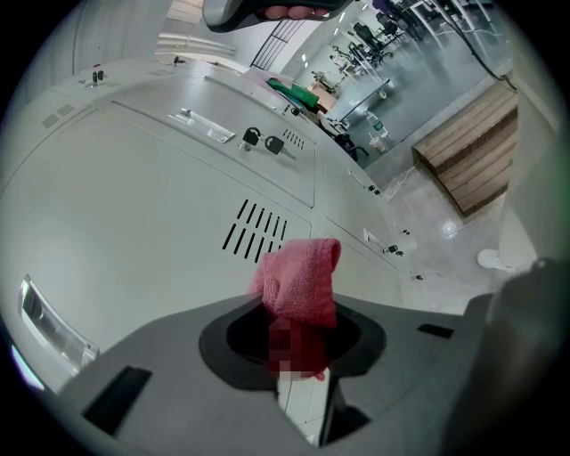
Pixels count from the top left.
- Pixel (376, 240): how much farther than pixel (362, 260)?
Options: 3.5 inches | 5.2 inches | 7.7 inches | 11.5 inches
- 3.5 inches
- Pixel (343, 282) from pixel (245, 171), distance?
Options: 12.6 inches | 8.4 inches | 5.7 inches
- 8.4 inches
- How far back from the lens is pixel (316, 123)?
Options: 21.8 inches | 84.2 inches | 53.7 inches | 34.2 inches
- 34.2 inches
